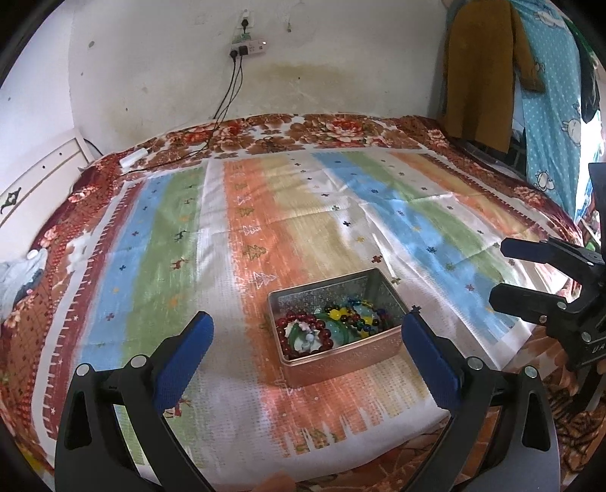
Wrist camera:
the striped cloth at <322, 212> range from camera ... 0.487 m.
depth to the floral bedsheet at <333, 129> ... 0.955 m.
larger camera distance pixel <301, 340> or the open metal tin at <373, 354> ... Pixel <301, 340>.
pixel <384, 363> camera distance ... 0.240 m.
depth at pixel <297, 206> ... 0.505 m.
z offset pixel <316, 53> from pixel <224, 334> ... 0.549 m.
